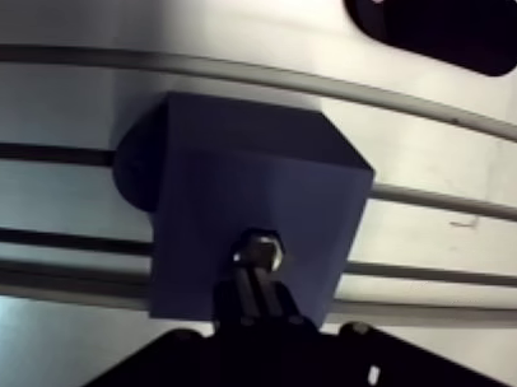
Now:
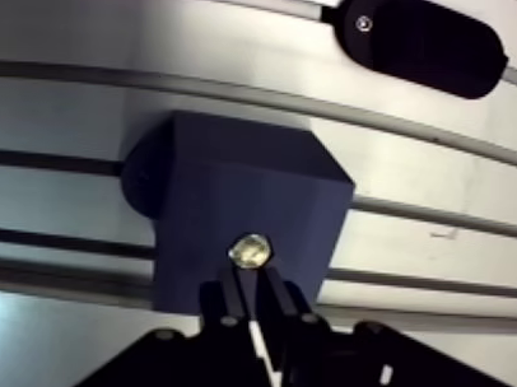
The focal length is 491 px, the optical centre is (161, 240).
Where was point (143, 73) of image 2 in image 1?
[134, 52]
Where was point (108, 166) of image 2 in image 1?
[99, 155]
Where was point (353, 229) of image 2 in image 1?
[371, 220]
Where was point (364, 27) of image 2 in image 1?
out of view
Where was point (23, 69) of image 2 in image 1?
[4, 53]
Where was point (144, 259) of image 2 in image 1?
[141, 255]
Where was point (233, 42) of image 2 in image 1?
[234, 16]
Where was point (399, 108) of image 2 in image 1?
[416, 87]
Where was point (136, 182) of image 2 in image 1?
[129, 172]
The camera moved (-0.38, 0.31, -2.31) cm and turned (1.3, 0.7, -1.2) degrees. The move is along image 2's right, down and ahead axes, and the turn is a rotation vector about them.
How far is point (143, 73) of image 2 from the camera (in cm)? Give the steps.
Match in image 1: (134, 52)
Lens distortion: too large to triangulate
Depth by eye: about 23.8 cm
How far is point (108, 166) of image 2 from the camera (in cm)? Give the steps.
Match in image 1: (99, 155)
Lens distortion: small
With the camera's turn undone = (99, 155) rotated by (-1.3, -0.7, 1.2) degrees = (95, 165)
Disparity in x = 95 - 108 = -13 px
Pixels from centre = 95 - 161 = -66 px
Depth = (focal length * move right - pixels from centre * move ahead) / disparity = (491 * (-0.38) - (-66) * (-2.31)) / (-13) = (-186.58 - 152.46) / (-13) = -339.04 / (-13) = 26.1 cm
